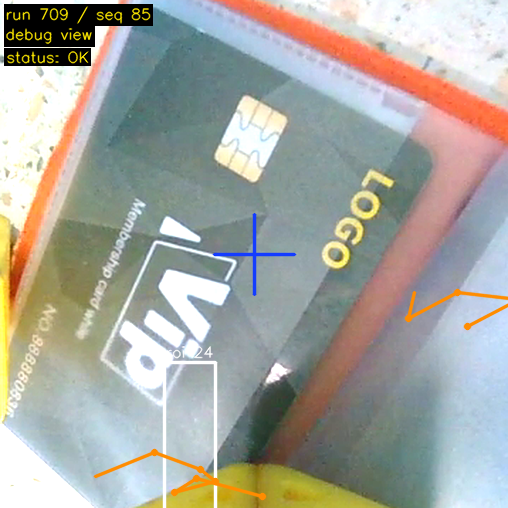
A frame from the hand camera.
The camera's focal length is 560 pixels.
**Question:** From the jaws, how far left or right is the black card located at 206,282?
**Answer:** left 0.8 centimetres

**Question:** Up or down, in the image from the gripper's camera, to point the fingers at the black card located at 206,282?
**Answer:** up

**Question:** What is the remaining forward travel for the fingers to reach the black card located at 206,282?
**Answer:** 1.1 centimetres

